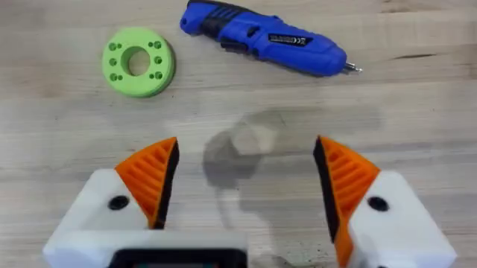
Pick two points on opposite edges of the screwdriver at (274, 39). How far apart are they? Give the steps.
Actual size ≈ 20.1 cm
Edges: (184, 14), (346, 59)
Size in the image = √((346 - 184)² + (59 - 14)²) = 168 px
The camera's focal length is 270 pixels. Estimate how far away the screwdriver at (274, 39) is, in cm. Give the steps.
Depth = focal length × actual size / size in the image = 270 × 20.1 / 168 = 32.3 cm
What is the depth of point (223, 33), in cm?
32.7
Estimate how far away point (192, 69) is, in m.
0.362
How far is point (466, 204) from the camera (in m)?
0.350
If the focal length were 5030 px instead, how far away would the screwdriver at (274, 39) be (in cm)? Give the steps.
Depth = focal length × actual size / size in the image = 5030 × 20.1 / 168 = 601.8 cm
